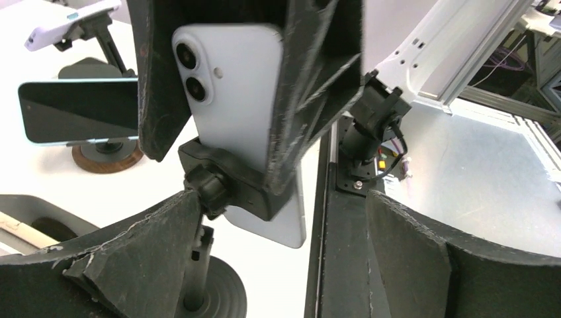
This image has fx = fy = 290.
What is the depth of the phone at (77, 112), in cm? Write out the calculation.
Actual size ≈ 7.6 cm
Edges: (77, 79), (78, 143)
Size in the image = √((78 - 77)² + (143 - 79)²) = 64 px
Distance = focal length × actual size / size in the image = 290 × 7.6 / 64 = 34.4 cm
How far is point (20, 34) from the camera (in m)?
0.55
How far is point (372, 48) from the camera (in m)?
0.69
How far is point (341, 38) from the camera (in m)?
0.14
